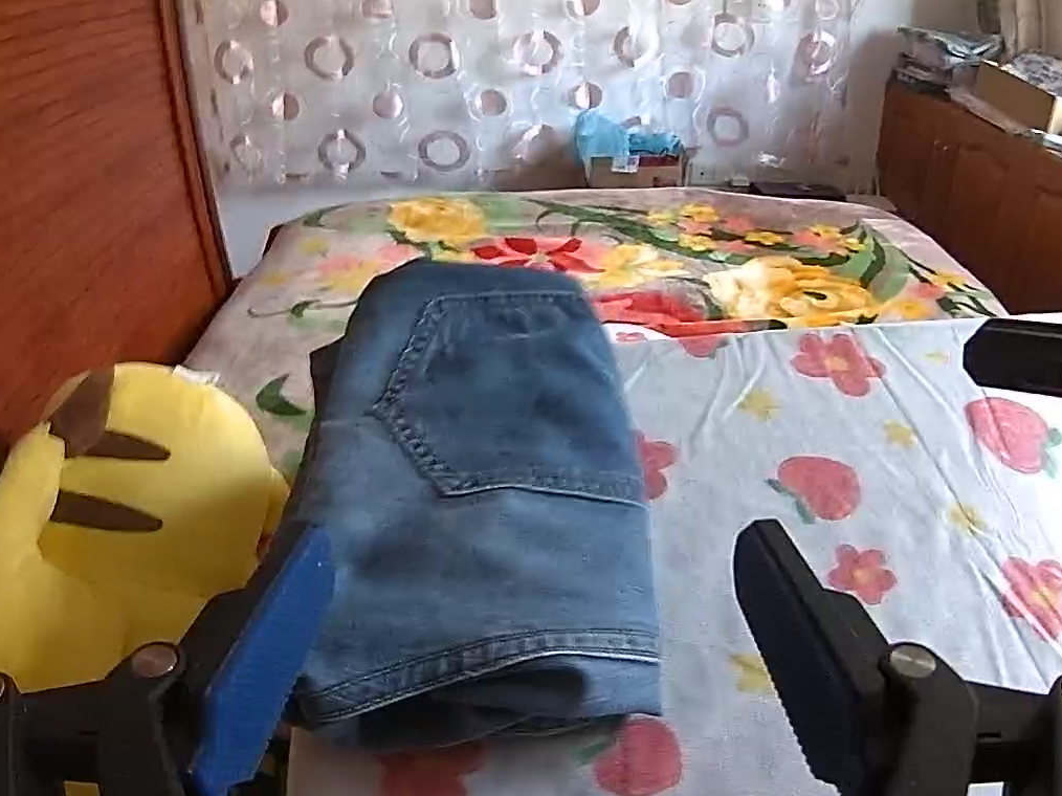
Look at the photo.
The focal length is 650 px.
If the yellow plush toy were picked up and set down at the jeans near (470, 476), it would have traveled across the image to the right.
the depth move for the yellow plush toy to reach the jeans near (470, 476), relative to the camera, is closer
